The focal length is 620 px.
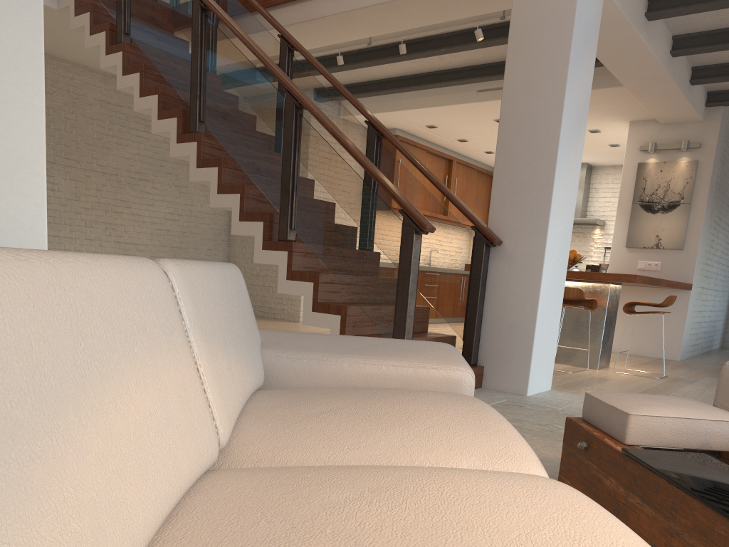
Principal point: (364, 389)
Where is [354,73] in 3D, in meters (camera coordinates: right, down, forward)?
(-0.11, -3.72, 7.32)

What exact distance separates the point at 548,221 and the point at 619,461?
2672 mm

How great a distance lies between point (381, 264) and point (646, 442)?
2237 mm

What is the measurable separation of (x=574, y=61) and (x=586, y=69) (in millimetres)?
215

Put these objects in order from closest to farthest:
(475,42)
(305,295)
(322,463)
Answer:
(322,463) < (305,295) < (475,42)

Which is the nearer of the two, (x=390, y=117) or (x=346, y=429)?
(x=346, y=429)

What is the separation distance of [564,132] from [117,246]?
233 inches

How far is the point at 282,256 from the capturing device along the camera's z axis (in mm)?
4214

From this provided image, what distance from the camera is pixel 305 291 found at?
13.5 ft

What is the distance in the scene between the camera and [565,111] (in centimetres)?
399

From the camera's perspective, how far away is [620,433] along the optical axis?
6.31ft

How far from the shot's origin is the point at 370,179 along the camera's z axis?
189 inches

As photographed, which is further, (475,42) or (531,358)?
(475,42)

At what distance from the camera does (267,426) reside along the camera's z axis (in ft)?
4.54

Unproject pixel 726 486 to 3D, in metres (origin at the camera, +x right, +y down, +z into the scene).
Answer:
(0.88, 0.24, 1.51)

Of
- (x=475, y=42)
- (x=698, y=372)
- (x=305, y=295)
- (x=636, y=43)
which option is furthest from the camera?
(x=698, y=372)

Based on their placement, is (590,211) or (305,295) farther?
(590,211)

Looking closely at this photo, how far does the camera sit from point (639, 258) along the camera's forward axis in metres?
7.66

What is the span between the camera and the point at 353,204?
3870 mm

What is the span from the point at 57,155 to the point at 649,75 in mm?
6351

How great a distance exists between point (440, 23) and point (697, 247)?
3.95 metres

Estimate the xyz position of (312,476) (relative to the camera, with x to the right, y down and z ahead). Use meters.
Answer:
(-0.09, 0.15, 1.04)

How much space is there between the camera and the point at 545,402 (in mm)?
4150
